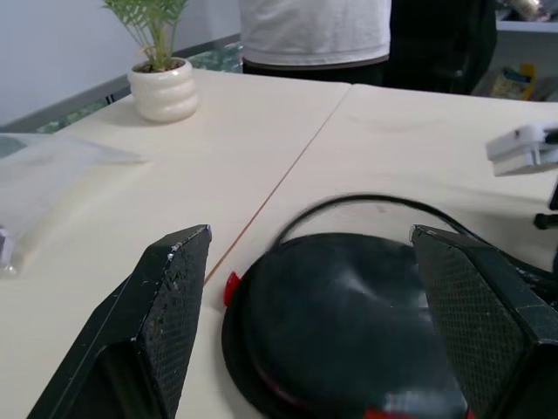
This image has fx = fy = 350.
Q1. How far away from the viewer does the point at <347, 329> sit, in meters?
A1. 0.224

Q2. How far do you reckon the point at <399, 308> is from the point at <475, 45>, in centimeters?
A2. 102.2

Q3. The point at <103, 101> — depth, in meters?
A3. 0.772

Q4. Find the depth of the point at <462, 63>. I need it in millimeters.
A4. 968

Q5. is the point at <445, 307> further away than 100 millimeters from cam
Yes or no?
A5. no

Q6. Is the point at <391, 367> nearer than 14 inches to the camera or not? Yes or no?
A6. yes

